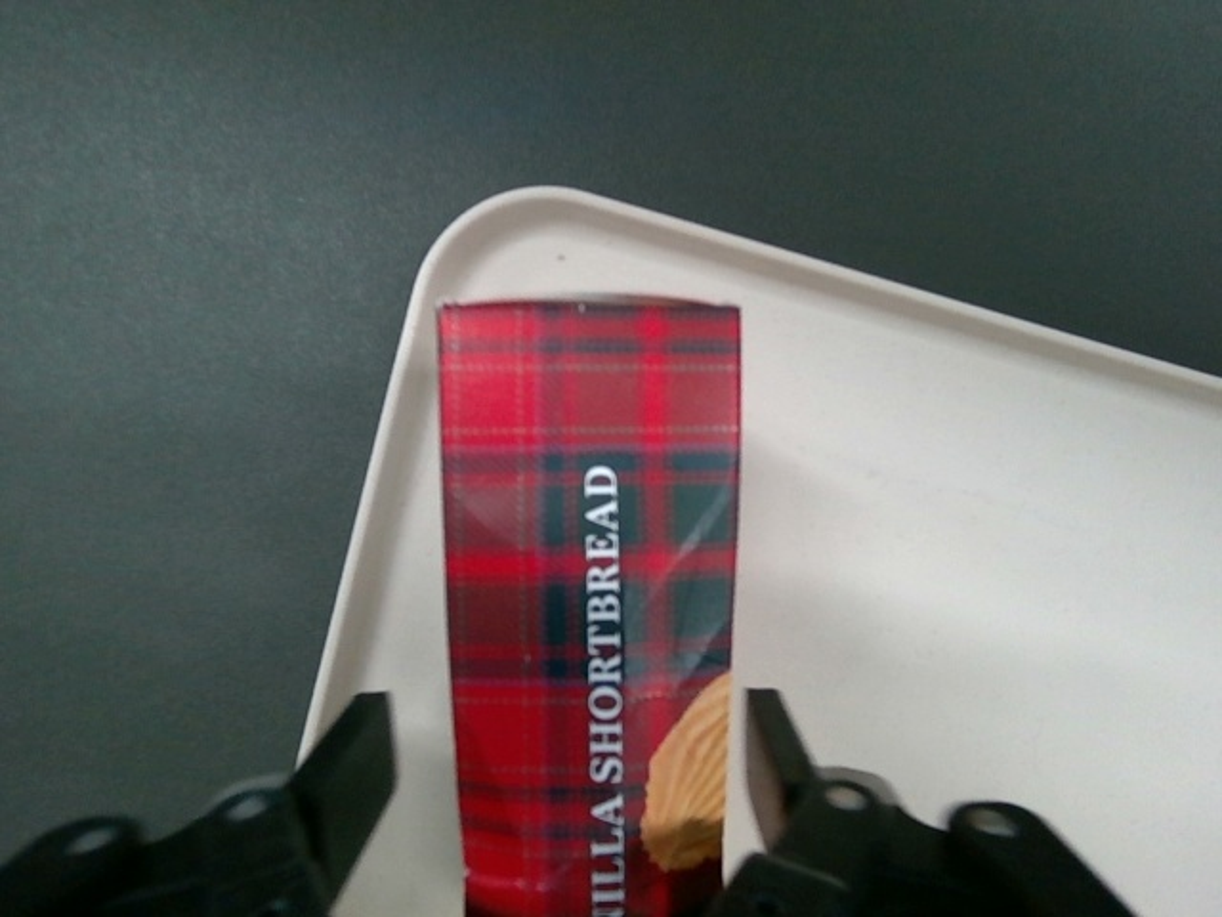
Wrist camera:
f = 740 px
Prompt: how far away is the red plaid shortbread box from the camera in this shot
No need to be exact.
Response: Around 11 cm.

